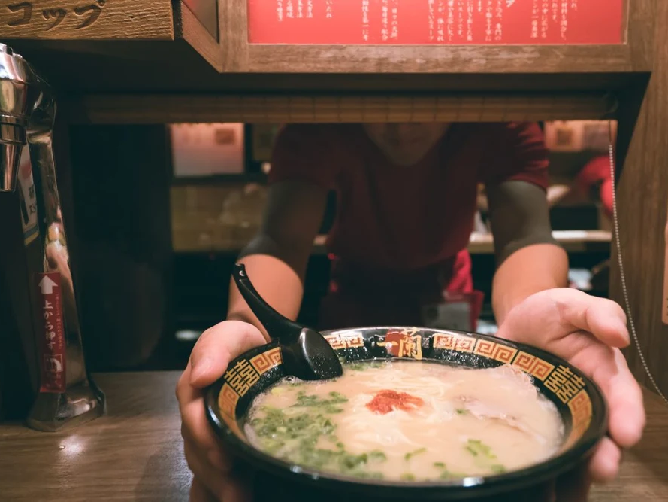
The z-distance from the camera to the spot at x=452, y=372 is 385 millimetres.
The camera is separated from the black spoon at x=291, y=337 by 372 millimetres.
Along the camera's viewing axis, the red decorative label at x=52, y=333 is 400 millimetres out.
